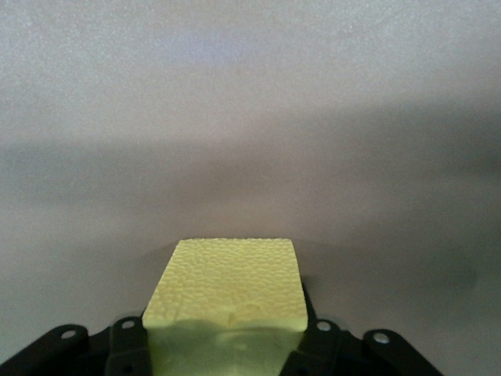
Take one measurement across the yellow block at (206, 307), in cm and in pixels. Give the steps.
Physical size ≈ 5.6 cm
Edge pixels: (147, 307), (304, 307)
Size in pixels = 304 - 147 = 157 px
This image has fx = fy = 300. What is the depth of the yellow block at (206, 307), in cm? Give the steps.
Depth = focal length · physical size / size in pixels = 300 · 5.6 / 157 = 10.7 cm
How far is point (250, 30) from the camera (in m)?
0.125
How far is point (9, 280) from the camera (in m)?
0.165
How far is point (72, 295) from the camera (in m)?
0.168
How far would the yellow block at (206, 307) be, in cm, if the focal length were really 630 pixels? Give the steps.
Depth = focal length · physical size / size in pixels = 630 · 5.6 / 157 = 22.5 cm
